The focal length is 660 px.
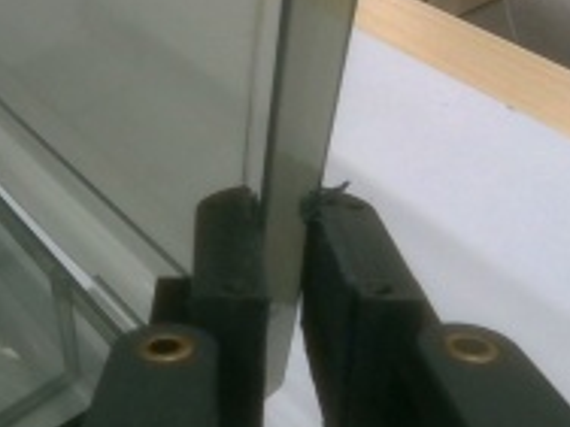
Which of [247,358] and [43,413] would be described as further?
[43,413]

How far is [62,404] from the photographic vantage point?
6.43 inches

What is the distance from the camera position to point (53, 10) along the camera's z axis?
152 millimetres

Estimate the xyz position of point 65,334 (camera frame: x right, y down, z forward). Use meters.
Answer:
(-0.054, 0.030, 0.157)

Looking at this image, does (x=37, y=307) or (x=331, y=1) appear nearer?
(x=331, y=1)

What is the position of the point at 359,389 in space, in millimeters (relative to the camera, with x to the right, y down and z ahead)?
(9, 21, 80)

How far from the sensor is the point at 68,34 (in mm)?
149

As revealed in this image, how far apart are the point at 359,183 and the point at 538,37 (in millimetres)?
1655

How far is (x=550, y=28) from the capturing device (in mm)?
1770

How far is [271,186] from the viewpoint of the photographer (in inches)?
3.70

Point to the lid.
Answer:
(77,4)

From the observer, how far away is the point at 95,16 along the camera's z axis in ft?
0.427

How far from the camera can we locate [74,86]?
0.523ft

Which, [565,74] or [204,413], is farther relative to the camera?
[565,74]

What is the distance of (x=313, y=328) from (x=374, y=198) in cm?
15.0

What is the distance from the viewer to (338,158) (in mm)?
254

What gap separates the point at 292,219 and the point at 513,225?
0.534 feet

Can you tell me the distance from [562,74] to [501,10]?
1.567 metres
